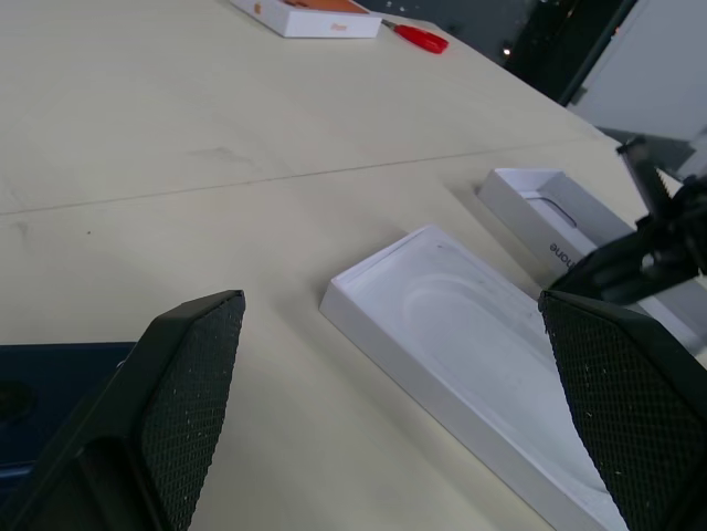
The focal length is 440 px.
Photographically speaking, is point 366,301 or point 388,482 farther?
point 366,301

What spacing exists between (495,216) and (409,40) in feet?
1.483

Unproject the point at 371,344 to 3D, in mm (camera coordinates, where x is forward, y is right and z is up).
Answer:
(195, 8, -35)

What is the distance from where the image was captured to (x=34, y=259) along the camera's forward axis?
6.99 inches

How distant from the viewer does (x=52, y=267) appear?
178 mm

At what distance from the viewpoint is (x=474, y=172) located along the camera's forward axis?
0.385 metres

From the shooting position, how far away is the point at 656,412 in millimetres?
64

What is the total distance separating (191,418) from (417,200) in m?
0.263

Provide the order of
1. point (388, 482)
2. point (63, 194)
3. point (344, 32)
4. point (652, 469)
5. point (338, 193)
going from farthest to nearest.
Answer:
point (344, 32)
point (338, 193)
point (63, 194)
point (388, 482)
point (652, 469)

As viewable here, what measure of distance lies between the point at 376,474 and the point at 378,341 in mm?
55

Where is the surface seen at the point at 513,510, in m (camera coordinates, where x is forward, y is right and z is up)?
(0.166, 0.061, -0.094)

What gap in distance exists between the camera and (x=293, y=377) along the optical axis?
17.6 centimetres

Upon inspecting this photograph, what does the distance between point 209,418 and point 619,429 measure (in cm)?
7.2

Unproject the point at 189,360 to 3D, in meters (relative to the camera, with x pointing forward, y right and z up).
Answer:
(0.071, -0.027, -0.015)

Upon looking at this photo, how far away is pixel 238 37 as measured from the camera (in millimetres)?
433

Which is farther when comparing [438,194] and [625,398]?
[438,194]

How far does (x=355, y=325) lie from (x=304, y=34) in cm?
42.4

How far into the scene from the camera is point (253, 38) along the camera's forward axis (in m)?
0.445

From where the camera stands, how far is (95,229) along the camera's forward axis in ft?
0.653

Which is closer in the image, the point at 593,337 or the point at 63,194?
the point at 593,337

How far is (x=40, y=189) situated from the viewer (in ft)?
0.676

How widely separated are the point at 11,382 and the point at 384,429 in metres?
0.127

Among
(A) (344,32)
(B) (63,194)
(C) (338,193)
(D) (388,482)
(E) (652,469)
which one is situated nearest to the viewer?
(E) (652,469)
